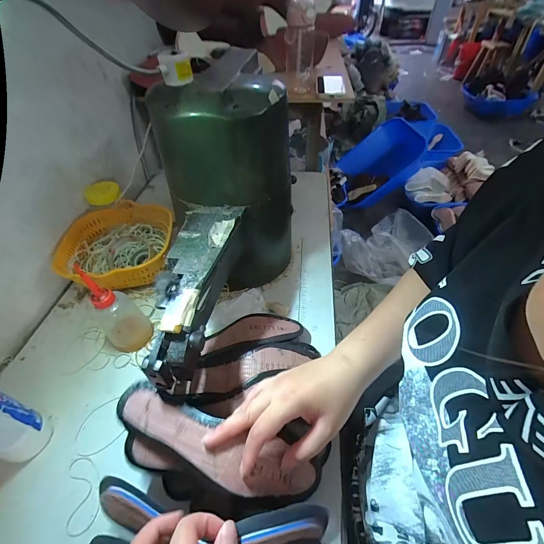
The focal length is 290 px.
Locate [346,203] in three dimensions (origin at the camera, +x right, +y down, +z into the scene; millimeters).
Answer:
(468, -427, 1815)

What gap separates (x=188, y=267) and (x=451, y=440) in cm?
30.1

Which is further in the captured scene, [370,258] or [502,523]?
[370,258]

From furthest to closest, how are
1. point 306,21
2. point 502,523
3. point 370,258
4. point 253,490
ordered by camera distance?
point 370,258 → point 306,21 → point 253,490 → point 502,523

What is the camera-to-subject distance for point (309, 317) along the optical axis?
20.55 inches

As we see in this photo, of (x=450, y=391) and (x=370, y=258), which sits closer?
(x=450, y=391)

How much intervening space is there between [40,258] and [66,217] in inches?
3.80

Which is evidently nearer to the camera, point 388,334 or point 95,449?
point 388,334

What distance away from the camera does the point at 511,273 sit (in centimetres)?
21.2

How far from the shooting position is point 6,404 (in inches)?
13.03

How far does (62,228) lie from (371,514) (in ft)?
2.096

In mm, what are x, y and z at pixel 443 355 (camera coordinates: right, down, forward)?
(135, 66, 229)

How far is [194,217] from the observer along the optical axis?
0.421m

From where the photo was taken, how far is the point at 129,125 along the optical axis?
76.2 cm

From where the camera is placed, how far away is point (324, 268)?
60.4 centimetres

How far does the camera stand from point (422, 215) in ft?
5.375

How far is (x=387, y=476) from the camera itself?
0.917 ft

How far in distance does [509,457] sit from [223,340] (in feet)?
1.143

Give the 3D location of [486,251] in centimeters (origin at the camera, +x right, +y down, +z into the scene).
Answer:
(17.1, -1.6, 23.2)

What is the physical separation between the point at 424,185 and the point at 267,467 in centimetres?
178.7

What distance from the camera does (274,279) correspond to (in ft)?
1.931

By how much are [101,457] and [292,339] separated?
0.972ft

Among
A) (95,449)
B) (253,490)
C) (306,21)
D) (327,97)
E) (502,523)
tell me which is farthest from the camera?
(327,97)
